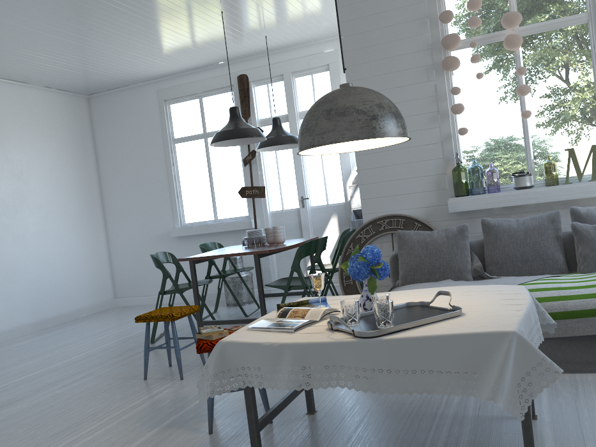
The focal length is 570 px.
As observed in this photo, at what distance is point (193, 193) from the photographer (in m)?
9.20

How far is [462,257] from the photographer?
15.5 ft

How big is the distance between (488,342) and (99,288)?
8.37 m

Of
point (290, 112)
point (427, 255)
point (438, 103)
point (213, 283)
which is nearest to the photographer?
point (427, 255)

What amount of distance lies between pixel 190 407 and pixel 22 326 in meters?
5.10

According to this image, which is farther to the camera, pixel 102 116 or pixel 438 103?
pixel 102 116

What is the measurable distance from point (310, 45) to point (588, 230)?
5.10 metres

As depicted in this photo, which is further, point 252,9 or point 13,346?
point 13,346

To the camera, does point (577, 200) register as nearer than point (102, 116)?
Yes

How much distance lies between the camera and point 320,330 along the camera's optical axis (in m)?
2.71

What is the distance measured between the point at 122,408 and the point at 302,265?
4.65 metres

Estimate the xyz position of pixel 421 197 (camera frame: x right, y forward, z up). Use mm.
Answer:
(1191, 5464, 250)

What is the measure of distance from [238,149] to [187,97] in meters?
1.22

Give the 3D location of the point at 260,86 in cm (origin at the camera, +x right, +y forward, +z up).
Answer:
(-57, 863, 209)

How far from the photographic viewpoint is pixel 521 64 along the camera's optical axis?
511 cm

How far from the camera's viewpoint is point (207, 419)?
3725mm

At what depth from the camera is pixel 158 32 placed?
23.0 feet

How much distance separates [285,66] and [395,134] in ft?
19.6

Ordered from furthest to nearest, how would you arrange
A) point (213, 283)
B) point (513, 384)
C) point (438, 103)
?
point (213, 283)
point (438, 103)
point (513, 384)

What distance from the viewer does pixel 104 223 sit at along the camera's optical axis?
387 inches

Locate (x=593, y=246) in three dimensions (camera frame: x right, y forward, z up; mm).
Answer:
(2264, 4332, -174)

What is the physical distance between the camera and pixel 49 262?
8.62m

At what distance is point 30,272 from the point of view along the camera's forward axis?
8.27 m
